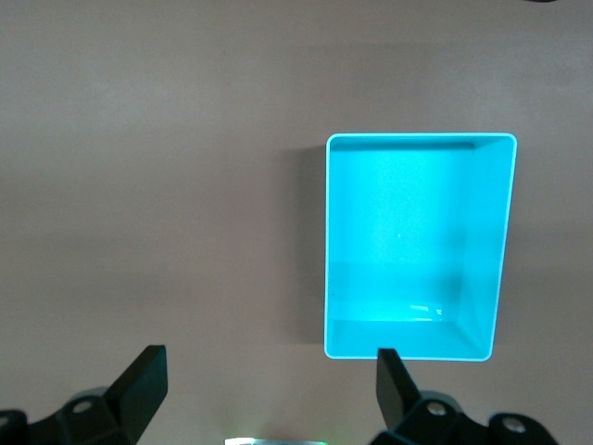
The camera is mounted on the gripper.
Query: the depth at the point at (97, 182)?
Result: 561 mm
Query: Depth estimate for the point at (102, 209), please.
Result: 570 mm
Query: Estimate depth: the point at (114, 90).
Result: 531 mm
Query: I need to know if the point at (148, 151) is closer than 200 mm to the camera. (Y/N)
Result: N
Query: Any idea how far the point at (358, 246) is from the point at (97, 182)?
Result: 422 mm
Query: Has the point at (444, 249) got more than 400 mm of space between it and the camera? (Y/N)
Result: Y
Query: Tell me the distance from the viewpoint to the point at (402, 48).
Result: 500 mm
